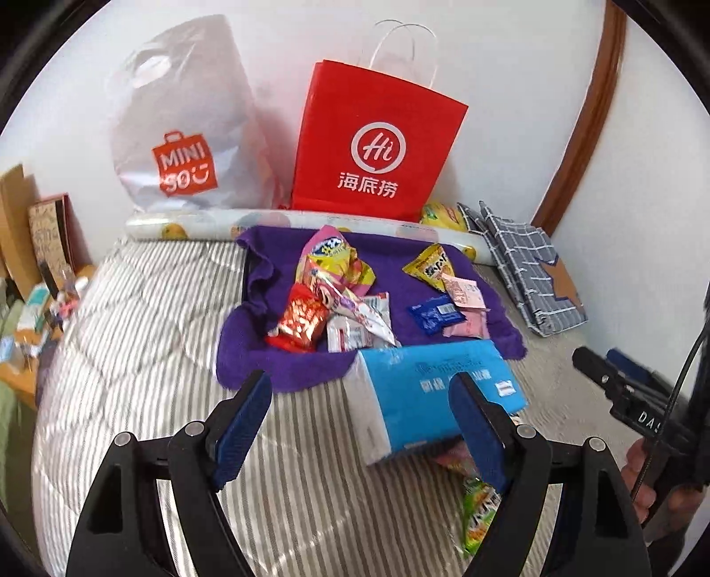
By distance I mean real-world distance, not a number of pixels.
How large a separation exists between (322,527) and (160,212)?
42.5 centimetres

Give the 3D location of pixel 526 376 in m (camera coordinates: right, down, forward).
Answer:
(0.234, 0.105, 0.326)

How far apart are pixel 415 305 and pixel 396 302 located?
28 millimetres

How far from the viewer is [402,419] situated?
180mm

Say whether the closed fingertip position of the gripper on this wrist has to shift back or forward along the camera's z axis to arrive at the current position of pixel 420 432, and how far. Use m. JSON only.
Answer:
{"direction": "forward", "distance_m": 0.046}

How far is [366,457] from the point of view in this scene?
199 millimetres

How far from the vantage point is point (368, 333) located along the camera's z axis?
273 millimetres

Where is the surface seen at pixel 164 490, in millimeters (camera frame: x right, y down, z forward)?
(-152, 145, 131)

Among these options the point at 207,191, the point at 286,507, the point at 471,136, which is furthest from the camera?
the point at 471,136

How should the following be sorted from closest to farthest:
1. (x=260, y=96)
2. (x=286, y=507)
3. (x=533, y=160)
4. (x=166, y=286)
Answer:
(x=286, y=507) → (x=166, y=286) → (x=260, y=96) → (x=533, y=160)

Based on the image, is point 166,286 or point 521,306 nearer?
point 166,286

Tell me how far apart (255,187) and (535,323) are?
0.50 m

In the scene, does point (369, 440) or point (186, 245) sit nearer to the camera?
point (369, 440)

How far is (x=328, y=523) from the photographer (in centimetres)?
15.5

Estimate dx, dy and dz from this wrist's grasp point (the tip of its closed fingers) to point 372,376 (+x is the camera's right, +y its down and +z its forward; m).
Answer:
(0.009, 0.022, 0.072)

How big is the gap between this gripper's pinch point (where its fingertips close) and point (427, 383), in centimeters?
9.6

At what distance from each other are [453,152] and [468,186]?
0.10 meters

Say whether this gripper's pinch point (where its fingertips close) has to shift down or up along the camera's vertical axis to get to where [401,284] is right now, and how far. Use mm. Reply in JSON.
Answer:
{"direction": "up", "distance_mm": 60}

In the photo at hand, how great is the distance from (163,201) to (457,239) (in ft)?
1.62

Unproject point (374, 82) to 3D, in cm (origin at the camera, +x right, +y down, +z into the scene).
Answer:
(1.9, -30.3, 28.7)

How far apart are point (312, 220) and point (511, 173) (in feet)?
1.78

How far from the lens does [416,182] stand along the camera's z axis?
0.42 m

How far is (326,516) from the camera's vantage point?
16.0cm

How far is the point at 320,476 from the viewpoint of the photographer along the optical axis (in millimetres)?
185

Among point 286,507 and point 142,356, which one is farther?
point 142,356

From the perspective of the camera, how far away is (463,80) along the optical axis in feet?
1.27

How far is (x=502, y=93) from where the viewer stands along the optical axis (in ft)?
1.35
